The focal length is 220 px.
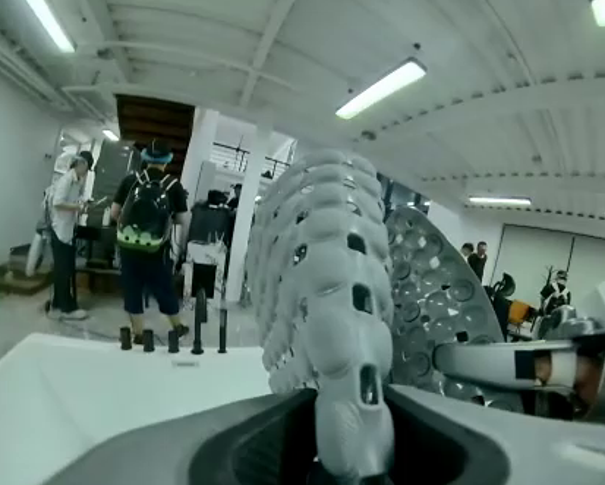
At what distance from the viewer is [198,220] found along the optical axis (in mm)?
3225

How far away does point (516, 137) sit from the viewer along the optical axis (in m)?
1.834

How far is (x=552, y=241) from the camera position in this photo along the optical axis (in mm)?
2728

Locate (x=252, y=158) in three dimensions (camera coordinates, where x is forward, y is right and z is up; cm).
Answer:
(316.4, -71.6, 118.1)

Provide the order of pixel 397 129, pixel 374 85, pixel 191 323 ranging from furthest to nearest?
pixel 397 129 → pixel 191 323 → pixel 374 85

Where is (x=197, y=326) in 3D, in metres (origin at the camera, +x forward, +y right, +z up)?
(0.819, -0.425, -0.313)

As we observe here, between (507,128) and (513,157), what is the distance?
722mm

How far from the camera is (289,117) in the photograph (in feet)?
10.716

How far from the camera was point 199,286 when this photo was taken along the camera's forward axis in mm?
2631

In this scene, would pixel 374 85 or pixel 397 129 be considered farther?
pixel 397 129

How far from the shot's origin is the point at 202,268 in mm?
2636

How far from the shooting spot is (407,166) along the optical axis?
3.955 meters

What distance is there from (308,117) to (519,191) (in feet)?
11.783

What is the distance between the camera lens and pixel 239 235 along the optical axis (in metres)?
3.164

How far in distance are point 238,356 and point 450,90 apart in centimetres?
282.4

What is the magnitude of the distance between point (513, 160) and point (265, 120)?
3606 mm

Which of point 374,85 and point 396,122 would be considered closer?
point 374,85

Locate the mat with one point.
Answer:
[327, 264]
